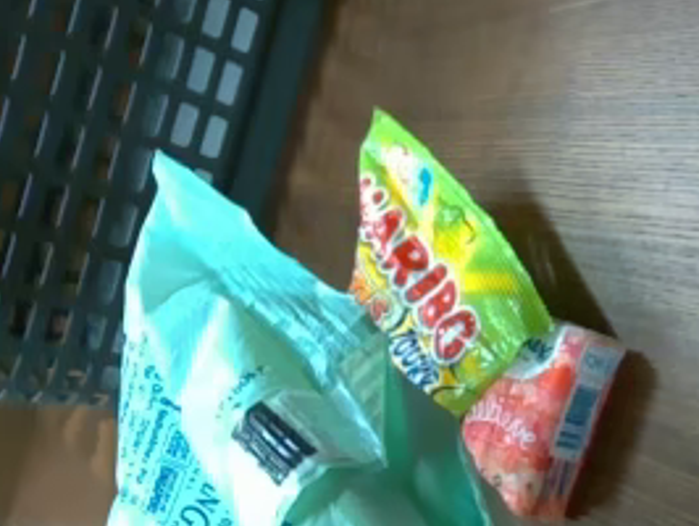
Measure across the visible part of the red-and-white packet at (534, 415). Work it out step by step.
Physical size ≈ 4.4 cm
Endpoints: (482, 397), (589, 435)
Size in the image = sqrt((589 - 482)^2 + (435 - 397)^2) = 114 px
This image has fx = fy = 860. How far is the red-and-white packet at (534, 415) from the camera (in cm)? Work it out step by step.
Depth = focal length * physical size / size in the image = 860 * 4.4 / 114 = 33.2 cm
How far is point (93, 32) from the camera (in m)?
0.493
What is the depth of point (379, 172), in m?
0.398
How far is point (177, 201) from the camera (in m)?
0.123
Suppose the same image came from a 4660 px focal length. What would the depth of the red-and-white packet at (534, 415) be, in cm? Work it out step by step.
Depth = focal length * physical size / size in the image = 4660 * 4.4 / 114 = 179.9 cm
